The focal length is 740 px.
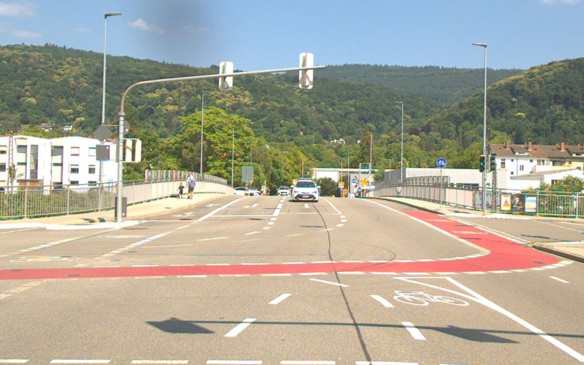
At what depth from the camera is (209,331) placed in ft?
25.6

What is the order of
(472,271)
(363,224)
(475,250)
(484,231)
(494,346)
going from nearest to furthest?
1. (494,346)
2. (472,271)
3. (475,250)
4. (484,231)
5. (363,224)

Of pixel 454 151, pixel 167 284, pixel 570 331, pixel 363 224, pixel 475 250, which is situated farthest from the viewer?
pixel 454 151

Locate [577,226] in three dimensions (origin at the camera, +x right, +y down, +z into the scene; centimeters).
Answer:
(1258, 185, 3216)

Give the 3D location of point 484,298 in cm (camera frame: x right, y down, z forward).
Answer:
(277, 159, 1055)

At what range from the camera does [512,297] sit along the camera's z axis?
10.7 m

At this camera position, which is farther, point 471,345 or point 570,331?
point 570,331

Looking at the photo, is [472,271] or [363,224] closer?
[472,271]

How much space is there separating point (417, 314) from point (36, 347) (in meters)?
4.32

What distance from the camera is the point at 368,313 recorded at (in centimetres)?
880

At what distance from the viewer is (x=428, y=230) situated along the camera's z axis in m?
26.7

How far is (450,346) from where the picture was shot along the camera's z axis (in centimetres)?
707

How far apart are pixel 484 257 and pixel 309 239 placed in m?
5.40

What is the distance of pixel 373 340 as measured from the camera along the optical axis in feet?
23.9

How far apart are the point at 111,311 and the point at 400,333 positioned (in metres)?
3.52

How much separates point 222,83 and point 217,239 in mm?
9534

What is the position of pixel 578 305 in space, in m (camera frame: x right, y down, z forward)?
(4.04, 1.65, 10.30)

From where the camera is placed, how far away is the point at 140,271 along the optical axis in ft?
43.6

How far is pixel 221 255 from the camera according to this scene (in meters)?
16.2

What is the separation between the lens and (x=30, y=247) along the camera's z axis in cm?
1830

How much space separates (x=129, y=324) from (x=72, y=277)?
4509mm

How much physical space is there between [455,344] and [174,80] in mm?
22928

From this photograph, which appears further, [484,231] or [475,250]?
[484,231]
